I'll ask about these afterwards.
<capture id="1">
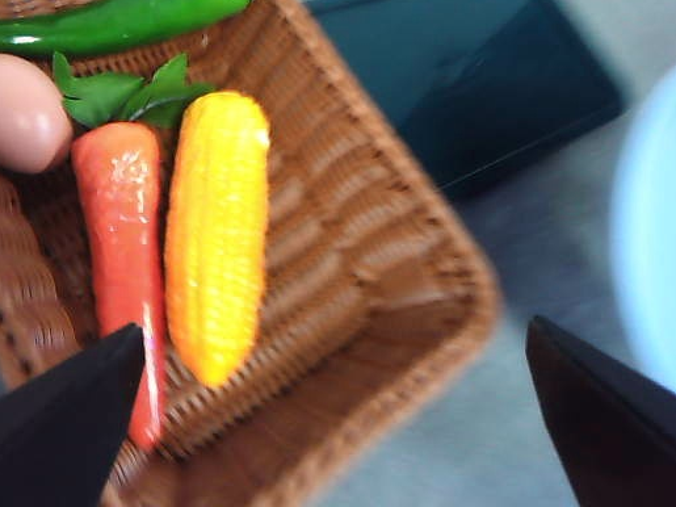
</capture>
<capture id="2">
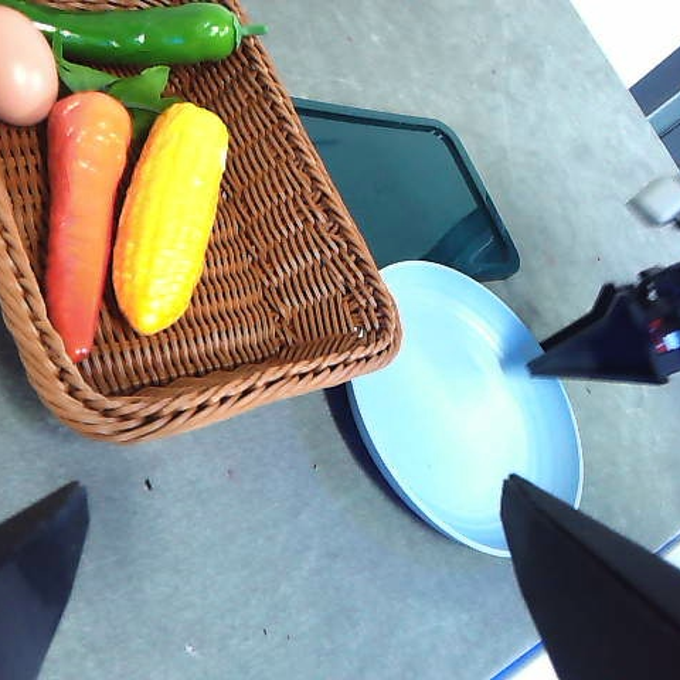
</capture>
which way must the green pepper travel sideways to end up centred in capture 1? right
